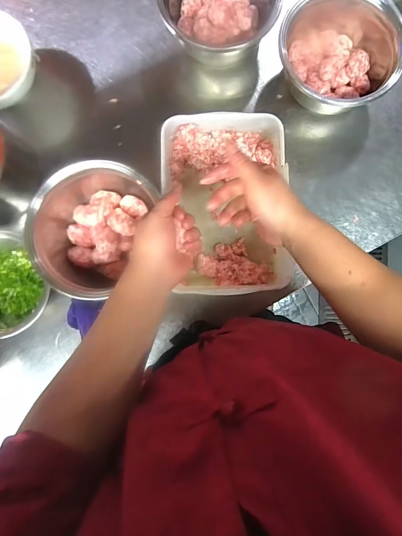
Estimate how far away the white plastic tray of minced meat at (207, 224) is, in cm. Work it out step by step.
Endpoints: (226, 112), (226, 296)
True size ~ 32.4 cm
Size in pixels = 296 - 112 = 184 px
Focal length ~ 330 px
Distance = focal length * true size / size in pixels = 330 * 32.4 / 184 = 58.1 cm
